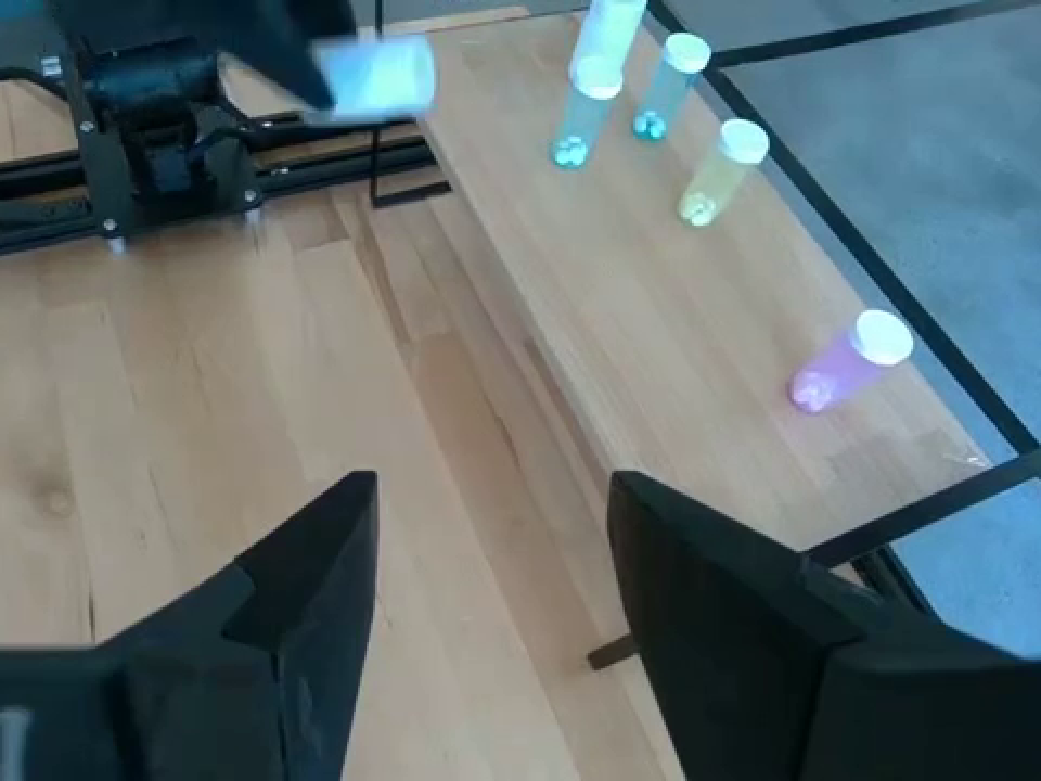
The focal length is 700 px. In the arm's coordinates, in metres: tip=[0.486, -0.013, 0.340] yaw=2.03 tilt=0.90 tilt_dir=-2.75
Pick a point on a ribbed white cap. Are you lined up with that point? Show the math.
Ribbed white cap: at (881, 337)
Spot straight below the gripper: (391, 720)
Offset right in the image ≈ 0.210 m
Offset up in the image ≈ 0.137 m
Image right, in the arm's axes = (cos(yaw), sin(yaw)) = (cos(2.03), sin(2.03)) = (-0.443, 0.896)
Image up, in the arm's axes = (-sin(yaw), cos(yaw)) = (-0.896, -0.443)
Move = offset right × image right + offset up × image up = 0.210 × (-0.443, 0.896) + 0.137 × (-0.896, -0.443) = (-0.216, 0.127) m
Target = tip + move = (0.486, -0.013) + (-0.216, 0.127) = (0.270, 0.114) m
Distance to move = √((-0.216)² + 0.127²) = 0.251 m
Lined up (within 0.02 m)? 0.251 ≥ 0.02, so no
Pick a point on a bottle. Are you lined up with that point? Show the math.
Bottle: at (736, 155)
Spot straight below the gripper: (391, 720)
Offset right in the image ≈ 0.168 m
Offset up in the image ≈ 0.253 m
Image right, in the arm's axes = (cos(yaw), sin(yaw)) = (cos(2.03), sin(2.03)) = (-0.443, 0.896)
Image up, in the arm's axes = (-sin(yaw), cos(yaw)) = (-0.896, -0.443)
Move = offset right × image right + offset up × image up = 0.168 × (-0.443, 0.896) + 0.253 × (-0.896, -0.443) = (-0.301, 0.038) m
Target = tip + move = (0.486, -0.013) + (-0.301, 0.038) = (0.185, 0.025) m
Distance to move = √((-0.301)² + 0.038²) = 0.303 m
Lined up (within 0.02 m)? 0.303 ≥ 0.02, so no
